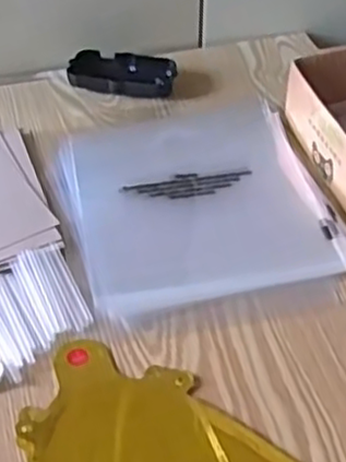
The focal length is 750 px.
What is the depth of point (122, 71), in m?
0.761
